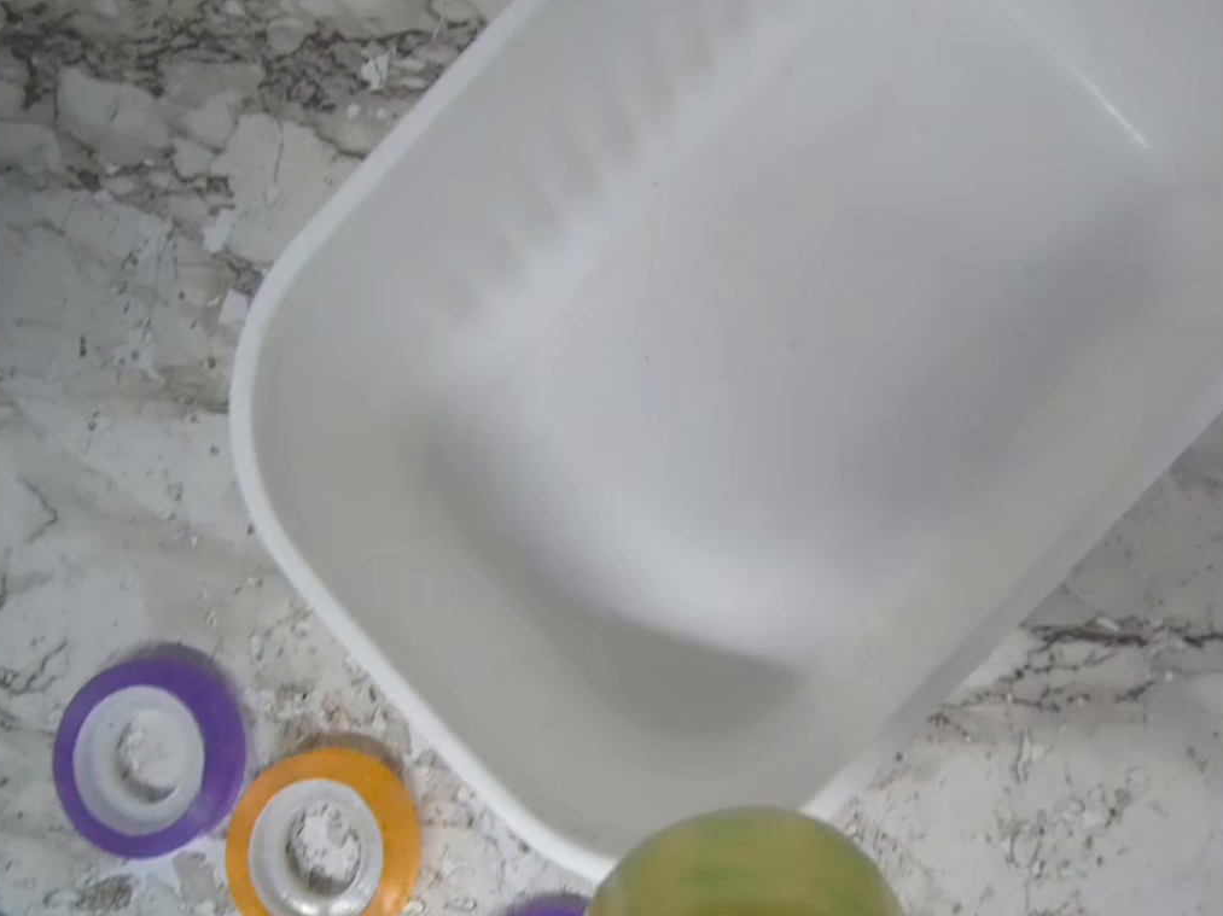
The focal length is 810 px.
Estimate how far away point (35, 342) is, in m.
0.245
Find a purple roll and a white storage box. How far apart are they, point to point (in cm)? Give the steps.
Purple roll: at (150, 727), depth ≈ 24.3 cm
White storage box: at (851, 223), depth ≈ 22.7 cm
Gap across the image ≈ 24.7 cm
Depth gap = 24.3 - 22.7 = 1.6 cm
Total distance = √(gap across the image² + depth gap²) = √(24.7² + 1.6²) = 24.8 cm
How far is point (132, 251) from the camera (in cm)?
24.4
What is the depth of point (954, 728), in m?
0.228
